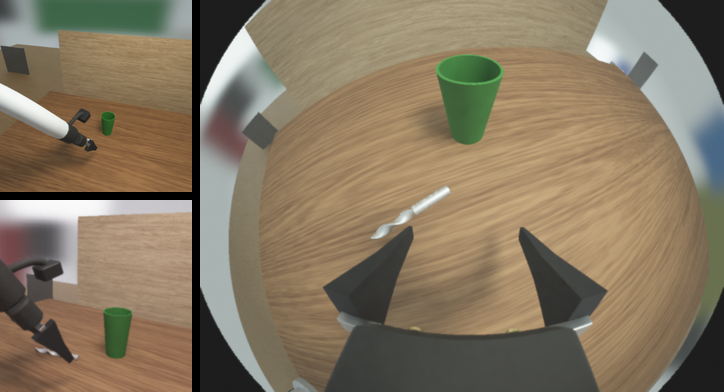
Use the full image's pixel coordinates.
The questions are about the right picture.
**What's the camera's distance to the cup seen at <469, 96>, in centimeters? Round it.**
14

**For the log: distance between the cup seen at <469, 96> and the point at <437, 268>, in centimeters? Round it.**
18

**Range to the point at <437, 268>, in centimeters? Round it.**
18

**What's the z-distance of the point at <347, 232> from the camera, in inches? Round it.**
7

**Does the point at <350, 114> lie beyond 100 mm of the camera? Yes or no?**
Yes

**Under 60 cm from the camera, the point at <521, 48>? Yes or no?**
Yes

